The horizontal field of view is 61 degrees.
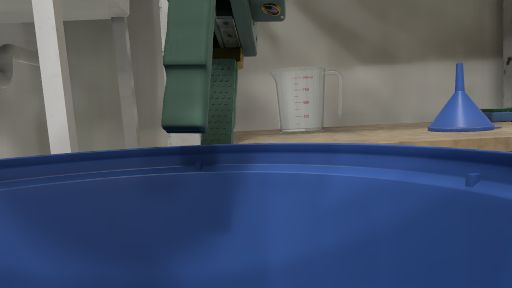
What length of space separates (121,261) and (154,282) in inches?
0.81

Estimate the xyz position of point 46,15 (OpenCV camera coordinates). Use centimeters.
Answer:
(-30.9, -19.0, 63.6)

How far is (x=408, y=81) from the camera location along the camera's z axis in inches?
48.38

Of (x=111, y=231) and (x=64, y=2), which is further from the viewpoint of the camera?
(x=64, y=2)

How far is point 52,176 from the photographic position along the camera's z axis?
0.223 m

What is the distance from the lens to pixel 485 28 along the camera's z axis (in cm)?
122.4

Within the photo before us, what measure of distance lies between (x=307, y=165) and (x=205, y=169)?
55 mm

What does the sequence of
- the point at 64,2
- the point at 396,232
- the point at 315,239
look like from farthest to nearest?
the point at 64,2 → the point at 315,239 → the point at 396,232

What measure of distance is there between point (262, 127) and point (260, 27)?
0.916 feet

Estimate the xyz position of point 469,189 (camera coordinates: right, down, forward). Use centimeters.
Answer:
(7.7, 1.6, 15.5)

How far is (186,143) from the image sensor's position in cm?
61.8

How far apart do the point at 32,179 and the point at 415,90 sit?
1175 mm

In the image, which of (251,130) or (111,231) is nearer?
(111,231)

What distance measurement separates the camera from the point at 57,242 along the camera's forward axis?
0.216 metres

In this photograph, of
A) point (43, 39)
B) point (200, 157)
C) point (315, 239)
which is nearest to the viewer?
point (315, 239)

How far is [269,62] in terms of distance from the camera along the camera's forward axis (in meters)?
1.212

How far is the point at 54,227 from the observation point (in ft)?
0.710

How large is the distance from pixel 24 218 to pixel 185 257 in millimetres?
82

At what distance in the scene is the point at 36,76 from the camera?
119.4 cm

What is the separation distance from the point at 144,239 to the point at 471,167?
0.529 feet

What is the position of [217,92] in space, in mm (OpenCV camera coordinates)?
(-26, -35, 290)

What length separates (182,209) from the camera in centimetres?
23.1

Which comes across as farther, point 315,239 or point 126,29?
point 126,29
